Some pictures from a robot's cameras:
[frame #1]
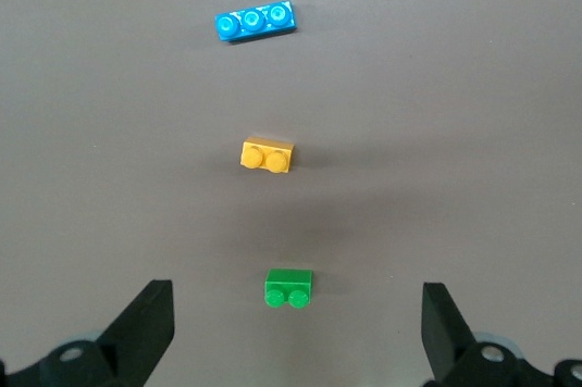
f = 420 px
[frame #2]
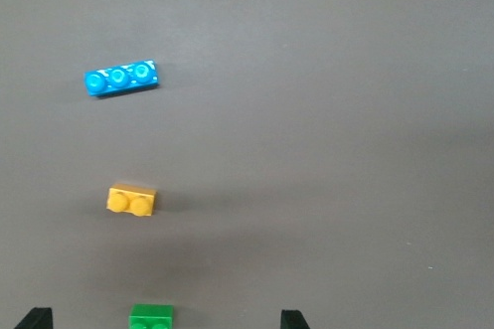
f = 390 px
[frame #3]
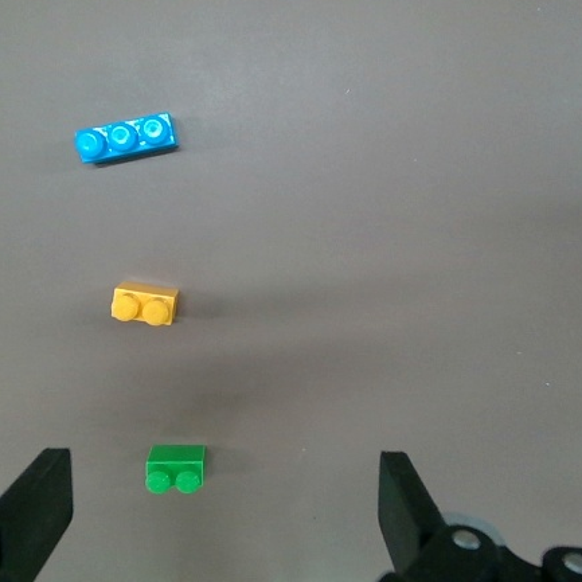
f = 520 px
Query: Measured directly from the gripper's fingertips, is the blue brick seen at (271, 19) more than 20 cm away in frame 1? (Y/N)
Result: Y
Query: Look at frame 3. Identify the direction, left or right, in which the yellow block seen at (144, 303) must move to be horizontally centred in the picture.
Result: right
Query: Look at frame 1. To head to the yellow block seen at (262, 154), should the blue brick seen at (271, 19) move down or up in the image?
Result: down
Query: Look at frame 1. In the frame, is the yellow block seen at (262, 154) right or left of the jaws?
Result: left
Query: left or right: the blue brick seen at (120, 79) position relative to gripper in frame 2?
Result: left
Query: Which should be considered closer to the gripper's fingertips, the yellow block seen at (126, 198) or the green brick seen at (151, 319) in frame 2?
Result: yellow block
